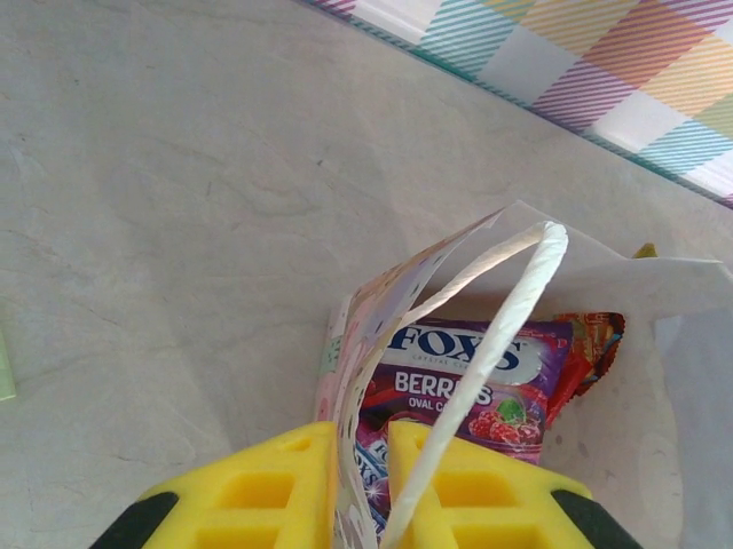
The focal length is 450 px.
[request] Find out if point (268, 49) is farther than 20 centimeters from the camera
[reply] Yes
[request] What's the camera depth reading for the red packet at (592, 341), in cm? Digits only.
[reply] 26.7
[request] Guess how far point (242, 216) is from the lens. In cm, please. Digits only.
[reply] 41.5
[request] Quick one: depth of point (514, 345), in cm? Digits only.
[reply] 25.2
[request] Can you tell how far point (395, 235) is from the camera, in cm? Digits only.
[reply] 46.4
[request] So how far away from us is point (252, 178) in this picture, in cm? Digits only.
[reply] 43.0
